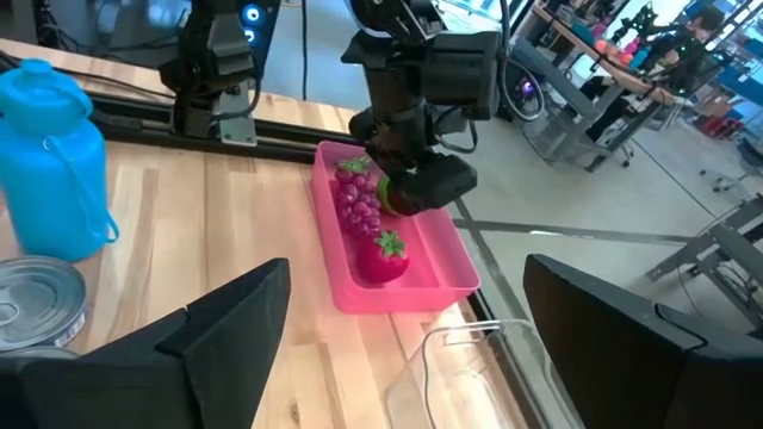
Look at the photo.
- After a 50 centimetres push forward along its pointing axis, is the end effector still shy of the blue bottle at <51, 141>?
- No.
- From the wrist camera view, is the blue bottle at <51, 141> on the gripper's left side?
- Yes.
